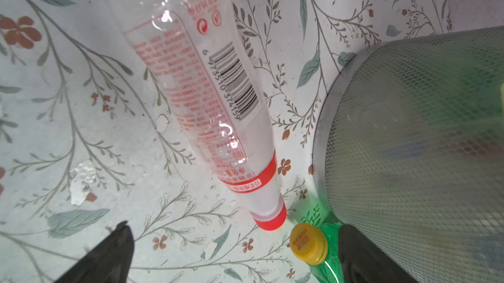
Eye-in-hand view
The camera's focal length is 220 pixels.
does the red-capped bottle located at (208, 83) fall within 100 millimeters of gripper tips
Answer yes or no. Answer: yes
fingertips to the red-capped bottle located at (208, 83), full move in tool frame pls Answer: left: 15 millimeters, up: 55 millimeters, forward: 31 millimeters
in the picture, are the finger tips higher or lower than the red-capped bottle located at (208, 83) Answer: lower
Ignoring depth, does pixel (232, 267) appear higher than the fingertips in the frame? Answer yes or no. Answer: no
